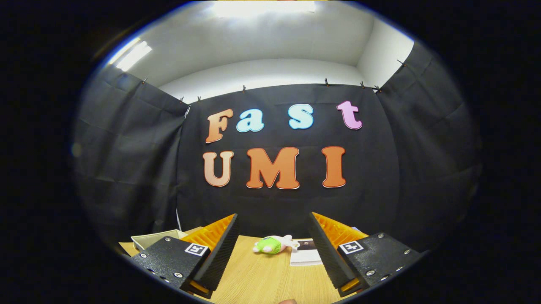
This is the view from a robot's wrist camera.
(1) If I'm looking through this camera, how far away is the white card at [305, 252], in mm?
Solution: 465
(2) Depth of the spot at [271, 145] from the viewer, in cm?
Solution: 98.6
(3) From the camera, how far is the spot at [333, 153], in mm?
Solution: 885
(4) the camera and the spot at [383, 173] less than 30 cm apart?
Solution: No
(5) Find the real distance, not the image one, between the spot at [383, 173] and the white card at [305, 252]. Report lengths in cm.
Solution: 79.0
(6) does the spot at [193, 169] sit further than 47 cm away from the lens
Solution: Yes
